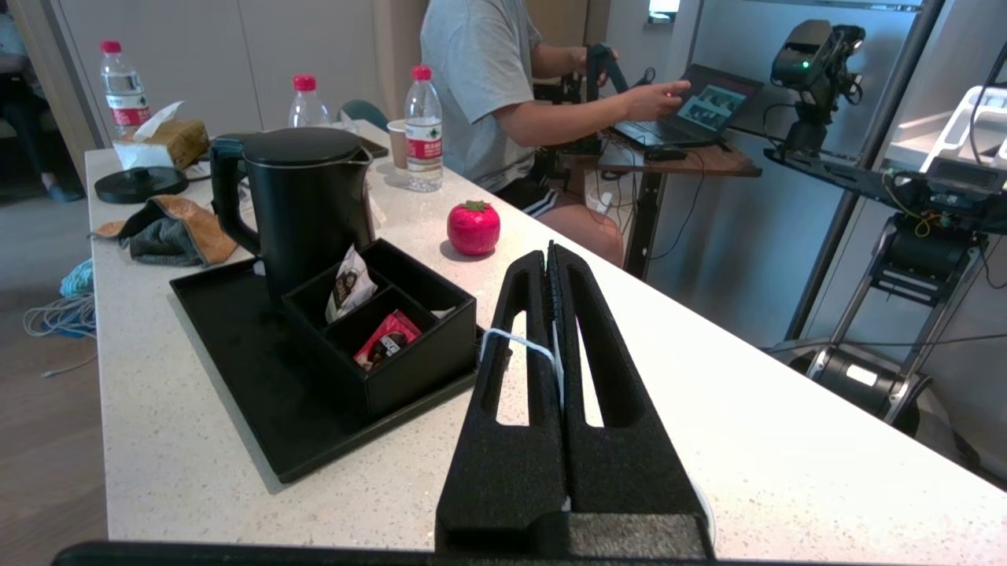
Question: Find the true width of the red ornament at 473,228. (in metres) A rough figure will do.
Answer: About 0.07 m across.

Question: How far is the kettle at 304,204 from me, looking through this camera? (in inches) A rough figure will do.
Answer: Maybe 20 in.

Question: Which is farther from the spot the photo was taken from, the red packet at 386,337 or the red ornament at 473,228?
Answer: That's the red ornament.

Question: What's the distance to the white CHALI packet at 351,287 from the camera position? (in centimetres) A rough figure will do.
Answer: About 50 cm.

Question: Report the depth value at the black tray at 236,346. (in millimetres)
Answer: 535 mm, roughly.

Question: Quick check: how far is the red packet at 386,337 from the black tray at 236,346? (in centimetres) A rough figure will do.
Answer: I get 18 cm.

